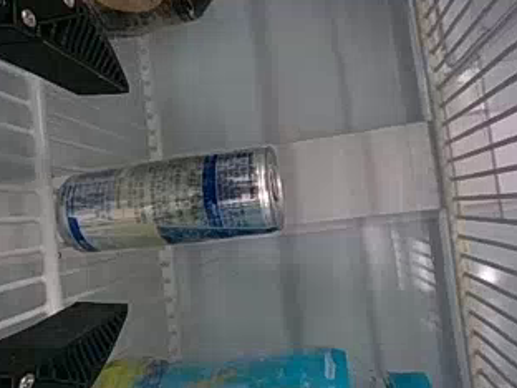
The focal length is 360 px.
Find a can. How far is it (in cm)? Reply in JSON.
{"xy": [173, 201], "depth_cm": 20.2}
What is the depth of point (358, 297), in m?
0.37
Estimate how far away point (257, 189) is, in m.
0.20
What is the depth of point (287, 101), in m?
0.38
